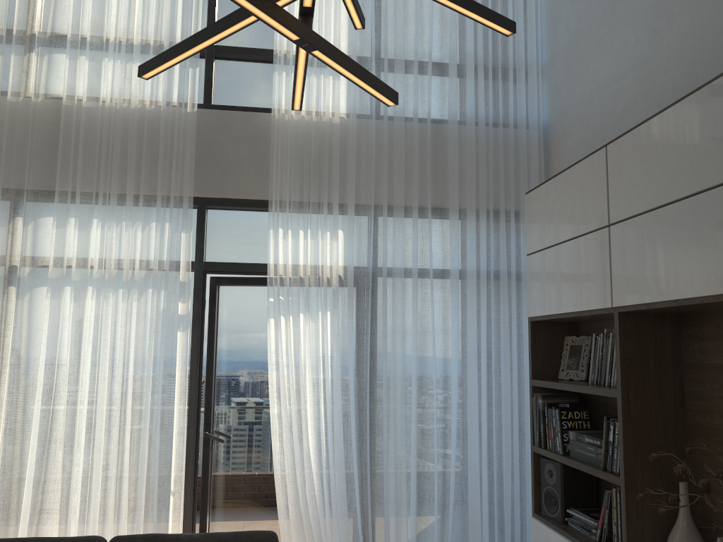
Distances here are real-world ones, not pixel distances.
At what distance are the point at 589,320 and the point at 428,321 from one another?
1.00m

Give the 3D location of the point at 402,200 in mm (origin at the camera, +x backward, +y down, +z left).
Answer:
(-4192, -470, -277)

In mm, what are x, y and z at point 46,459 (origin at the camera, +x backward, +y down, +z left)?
(-3806, 1144, 1912)

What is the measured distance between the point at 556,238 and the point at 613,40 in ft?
3.99

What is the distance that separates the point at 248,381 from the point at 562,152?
266 cm

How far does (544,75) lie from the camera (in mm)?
4572

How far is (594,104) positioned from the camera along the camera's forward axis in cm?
382

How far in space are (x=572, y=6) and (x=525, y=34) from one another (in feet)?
1.53

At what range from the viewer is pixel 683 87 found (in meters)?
2.98

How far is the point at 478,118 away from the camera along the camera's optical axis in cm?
440

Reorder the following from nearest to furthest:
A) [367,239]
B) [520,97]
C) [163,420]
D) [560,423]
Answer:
1. [560,423]
2. [163,420]
3. [367,239]
4. [520,97]

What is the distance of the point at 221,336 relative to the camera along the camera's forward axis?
4407mm

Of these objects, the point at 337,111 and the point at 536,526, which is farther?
the point at 337,111

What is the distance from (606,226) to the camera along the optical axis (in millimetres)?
3012

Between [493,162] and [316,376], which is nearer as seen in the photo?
[316,376]

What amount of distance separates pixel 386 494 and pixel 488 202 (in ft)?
6.75

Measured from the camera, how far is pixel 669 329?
2922mm

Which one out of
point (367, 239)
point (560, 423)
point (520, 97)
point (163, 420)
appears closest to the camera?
point (560, 423)

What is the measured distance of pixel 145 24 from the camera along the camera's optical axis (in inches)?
165

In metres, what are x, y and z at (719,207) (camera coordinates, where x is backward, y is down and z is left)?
(-2.23, -0.23, -1.27)

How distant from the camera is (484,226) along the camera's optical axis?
428 cm

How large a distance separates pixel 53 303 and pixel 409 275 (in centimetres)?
224

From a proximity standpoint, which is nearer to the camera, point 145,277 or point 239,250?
point 145,277
